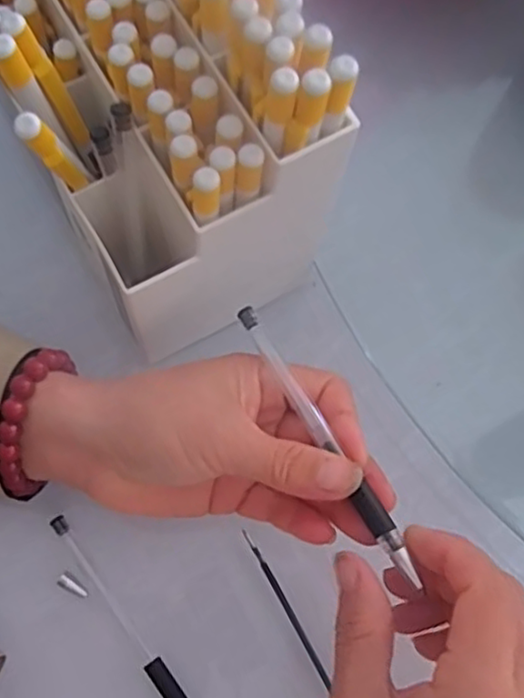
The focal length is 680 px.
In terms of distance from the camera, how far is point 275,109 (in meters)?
0.250

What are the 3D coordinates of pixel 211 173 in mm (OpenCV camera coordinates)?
(-19, -62, 250)

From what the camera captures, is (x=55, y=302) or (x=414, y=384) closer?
(x=55, y=302)

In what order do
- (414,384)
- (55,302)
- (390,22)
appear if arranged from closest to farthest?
1. (55,302)
2. (390,22)
3. (414,384)

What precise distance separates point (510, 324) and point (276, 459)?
32.0 cm

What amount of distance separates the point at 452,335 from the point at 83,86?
1.124ft

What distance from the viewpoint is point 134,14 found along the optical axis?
27.7cm

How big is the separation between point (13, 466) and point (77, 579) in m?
0.073

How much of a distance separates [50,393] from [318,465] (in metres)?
0.114

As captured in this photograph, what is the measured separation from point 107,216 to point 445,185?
0.970 ft

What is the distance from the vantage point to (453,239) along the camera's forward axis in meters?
0.527

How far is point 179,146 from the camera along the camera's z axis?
25.4 centimetres

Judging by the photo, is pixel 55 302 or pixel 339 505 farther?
pixel 55 302

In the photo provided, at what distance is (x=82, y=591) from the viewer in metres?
0.312

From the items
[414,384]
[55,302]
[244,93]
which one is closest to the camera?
[244,93]

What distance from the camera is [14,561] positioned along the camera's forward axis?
1.047 feet

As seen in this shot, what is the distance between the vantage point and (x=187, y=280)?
294 mm

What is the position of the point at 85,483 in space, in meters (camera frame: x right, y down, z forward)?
(-0.075, 0.058, 0.278)

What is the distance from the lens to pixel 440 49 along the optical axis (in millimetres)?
455

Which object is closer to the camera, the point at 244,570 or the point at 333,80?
the point at 333,80

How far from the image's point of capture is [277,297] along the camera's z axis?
1.256 feet

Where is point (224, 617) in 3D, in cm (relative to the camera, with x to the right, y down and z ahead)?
(-1.9, 13.2, 31.7)

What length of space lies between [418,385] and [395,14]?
0.865 ft
